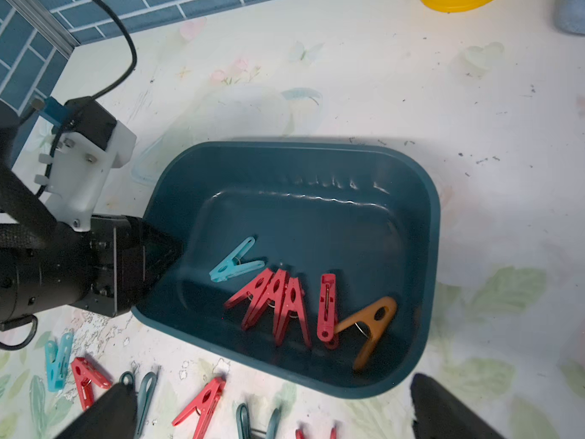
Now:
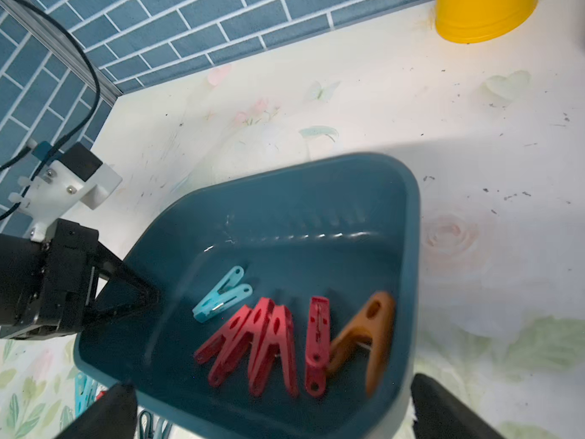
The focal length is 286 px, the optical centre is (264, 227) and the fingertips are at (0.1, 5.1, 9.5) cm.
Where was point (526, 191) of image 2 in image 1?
[495, 155]
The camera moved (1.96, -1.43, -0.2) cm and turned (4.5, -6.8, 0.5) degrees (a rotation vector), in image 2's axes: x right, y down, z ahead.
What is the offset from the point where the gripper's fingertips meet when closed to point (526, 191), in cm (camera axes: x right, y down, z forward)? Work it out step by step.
Match in image 1: (495, 155)
Lens distortion: small
Corrected for the turn = (495, 155) rotated by (-4.5, 6.8, -0.5) degrees = (552, 169)
Shift in x = 552 - 526 = 26 px
Pixels from centre = 552 - 264 = 288 px
Depth = (focal length * move right - pixels from centre * move ahead) / shift = (286 * 1.96 - 288 * (-0.2)) / 26 = (560.56 - (-57.6)) / 26 = 618.16 / 26 = 23.8 cm
Right of the camera = (x - centre x) * depth / focal length = (526 - 264) * 23.8 / 286 = 21.8 cm
Down from the camera = (y - centre y) * depth / focal length = (191 - 227) * 23.8 / 286 = -3.0 cm
From the fingertips = (right, down, depth) - fingertips = (21.8, -3.0, 23.8) - (0.1, 5.1, 9.5) = (21.7, -8.1, 14.3) cm
Between the fingers? no
